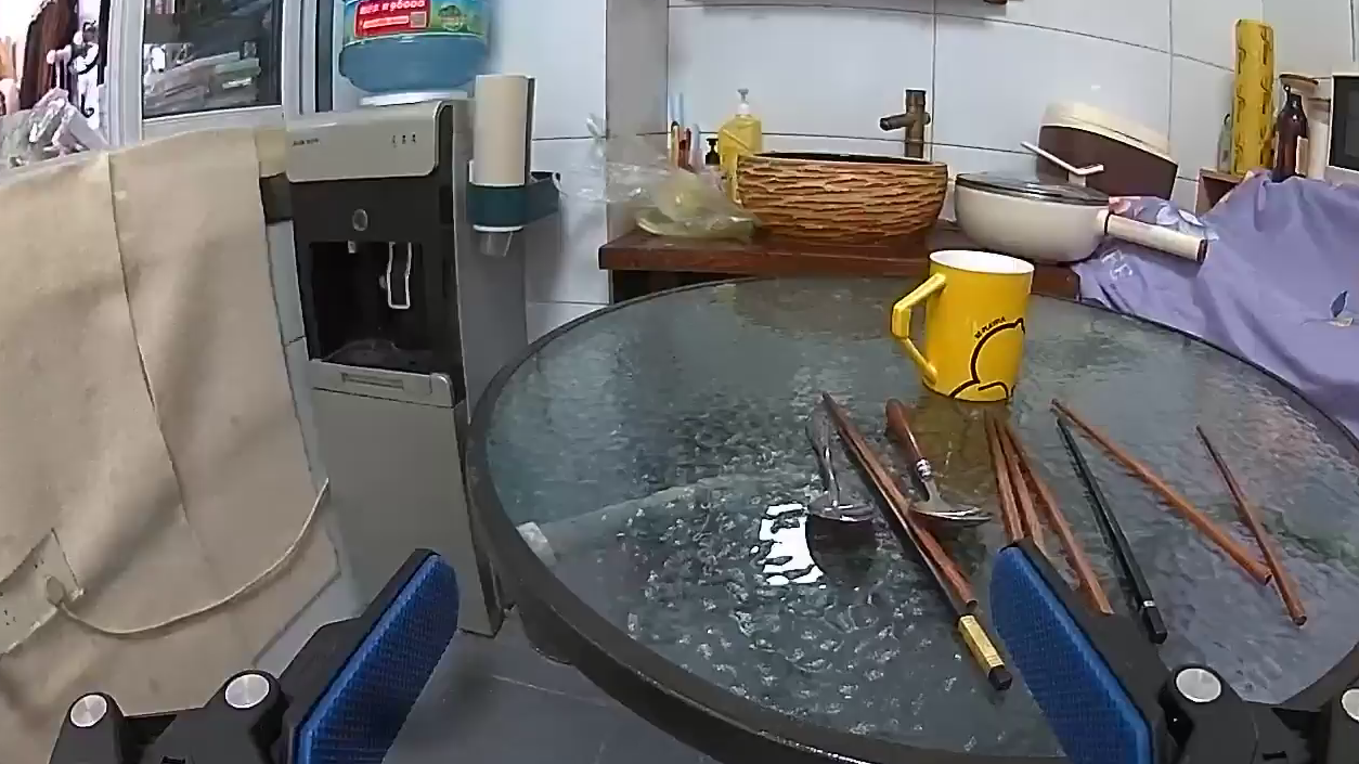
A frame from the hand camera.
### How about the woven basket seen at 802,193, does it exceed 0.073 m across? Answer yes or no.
yes

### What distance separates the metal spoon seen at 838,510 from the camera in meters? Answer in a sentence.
The distance between the lens and the metal spoon seen at 838,510 is 0.354 m.

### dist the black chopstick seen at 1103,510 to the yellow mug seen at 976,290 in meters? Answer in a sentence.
A string stretched from the black chopstick seen at 1103,510 to the yellow mug seen at 976,290 would measure 0.196 m.

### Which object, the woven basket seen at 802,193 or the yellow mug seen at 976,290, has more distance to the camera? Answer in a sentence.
Seen from the camera, of the woven basket seen at 802,193 and the yellow mug seen at 976,290 the further one is the woven basket.

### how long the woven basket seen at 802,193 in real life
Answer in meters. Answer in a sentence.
At its longest, the woven basket seen at 802,193 measures roughly 0.359 m.

